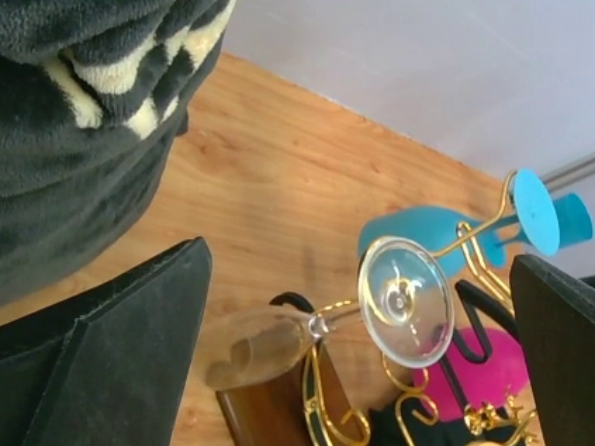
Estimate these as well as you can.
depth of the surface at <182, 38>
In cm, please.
21.4 cm.
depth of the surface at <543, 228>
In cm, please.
43.6 cm.
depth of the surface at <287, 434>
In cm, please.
52.9 cm.
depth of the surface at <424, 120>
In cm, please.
85.5 cm.
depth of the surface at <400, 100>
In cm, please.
80.3 cm.
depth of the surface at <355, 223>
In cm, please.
73.0 cm.
